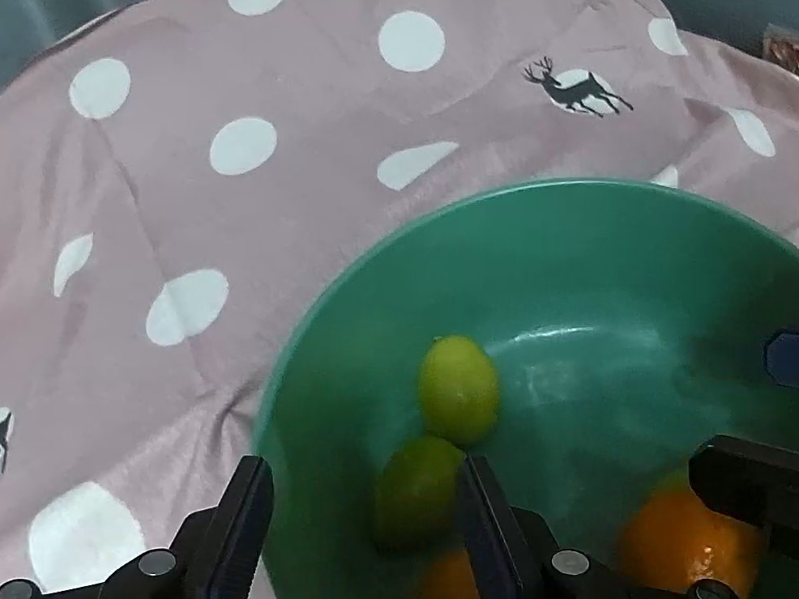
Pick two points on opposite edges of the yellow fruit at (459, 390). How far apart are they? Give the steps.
True span ≈ 3.4 cm
Edges: (418, 390), (498, 390)
Span in pixels = 498 - 418 = 80 px
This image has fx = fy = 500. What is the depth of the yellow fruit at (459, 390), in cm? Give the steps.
Depth = focal length * true span / span in pixels = 500 * 3.4 / 80 = 21.2 cm
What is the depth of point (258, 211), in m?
0.384
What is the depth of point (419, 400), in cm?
21.0
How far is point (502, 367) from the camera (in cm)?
22.5
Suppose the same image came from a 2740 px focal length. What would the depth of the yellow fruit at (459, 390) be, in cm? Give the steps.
Depth = focal length * true span / span in pixels = 2740 * 3.4 / 80 = 116.5 cm
